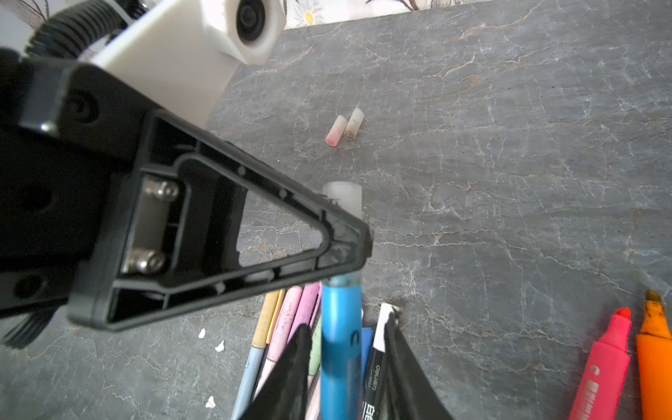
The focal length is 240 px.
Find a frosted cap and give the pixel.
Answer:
(342,200)

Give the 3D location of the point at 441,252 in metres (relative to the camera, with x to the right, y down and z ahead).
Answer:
(0.083, 0.040, 0.203)

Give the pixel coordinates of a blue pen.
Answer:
(340,363)

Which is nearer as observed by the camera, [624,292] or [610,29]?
[624,292]

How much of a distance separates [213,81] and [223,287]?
0.086 metres

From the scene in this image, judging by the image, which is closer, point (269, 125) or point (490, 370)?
point (490, 370)

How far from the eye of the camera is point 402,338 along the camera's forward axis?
0.255 feet

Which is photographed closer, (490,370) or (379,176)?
(490,370)

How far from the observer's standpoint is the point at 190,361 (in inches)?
9.38

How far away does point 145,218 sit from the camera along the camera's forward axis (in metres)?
0.075

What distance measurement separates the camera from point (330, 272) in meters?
0.084

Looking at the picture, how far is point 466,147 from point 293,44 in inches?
15.37

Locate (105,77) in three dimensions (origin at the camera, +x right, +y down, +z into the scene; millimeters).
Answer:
(-66, -32, 65)

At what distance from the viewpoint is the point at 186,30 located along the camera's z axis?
0.094 metres

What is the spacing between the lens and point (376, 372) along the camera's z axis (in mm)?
171

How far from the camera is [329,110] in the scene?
33.7cm

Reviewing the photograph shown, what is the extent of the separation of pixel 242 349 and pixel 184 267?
0.183 m

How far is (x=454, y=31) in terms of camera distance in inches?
12.68

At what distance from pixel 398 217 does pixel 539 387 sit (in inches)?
5.63
